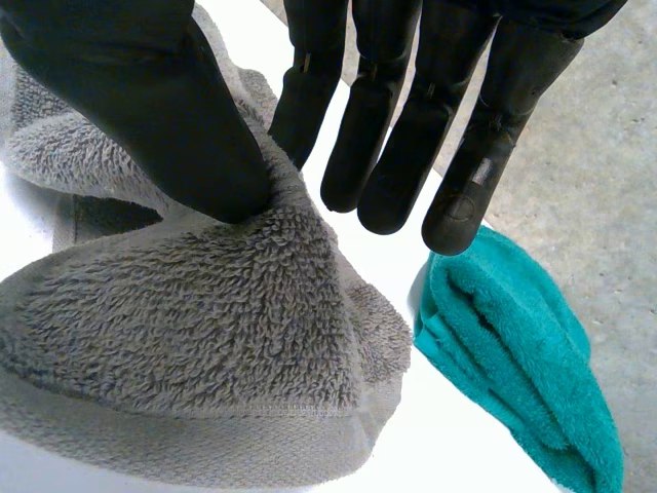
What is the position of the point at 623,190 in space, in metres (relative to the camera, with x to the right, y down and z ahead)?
(0.424, -0.075, 0.568)

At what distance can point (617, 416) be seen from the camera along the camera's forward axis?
68.7cm

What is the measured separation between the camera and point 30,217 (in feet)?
0.579

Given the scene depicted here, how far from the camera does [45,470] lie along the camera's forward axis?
127 mm

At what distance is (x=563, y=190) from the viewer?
0.599m

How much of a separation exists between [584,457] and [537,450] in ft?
0.099

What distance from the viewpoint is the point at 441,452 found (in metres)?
0.243

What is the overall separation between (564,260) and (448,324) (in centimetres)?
45.1

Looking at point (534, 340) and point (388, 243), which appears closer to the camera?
point (534, 340)

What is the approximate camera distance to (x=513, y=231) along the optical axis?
0.648 meters

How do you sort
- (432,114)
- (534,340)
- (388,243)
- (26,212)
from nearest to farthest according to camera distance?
(432,114) → (26,212) → (534,340) → (388,243)

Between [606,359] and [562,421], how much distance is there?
49.6 cm

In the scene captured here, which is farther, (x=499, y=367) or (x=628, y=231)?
(x=628, y=231)

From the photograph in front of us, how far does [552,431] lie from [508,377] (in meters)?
0.050

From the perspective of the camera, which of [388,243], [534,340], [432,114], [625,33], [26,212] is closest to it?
[432,114]

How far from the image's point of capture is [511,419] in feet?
0.963

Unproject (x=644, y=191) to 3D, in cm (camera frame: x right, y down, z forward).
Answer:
(44.6, -7.2, 55.9)

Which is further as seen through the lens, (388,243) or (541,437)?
(388,243)

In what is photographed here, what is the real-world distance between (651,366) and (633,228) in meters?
0.234

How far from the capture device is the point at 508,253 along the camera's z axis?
0.387 m

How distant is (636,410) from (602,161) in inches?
16.83

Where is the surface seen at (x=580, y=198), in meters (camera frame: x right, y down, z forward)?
(0.378, -0.066, 0.593)

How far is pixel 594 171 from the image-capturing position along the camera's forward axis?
0.574 meters
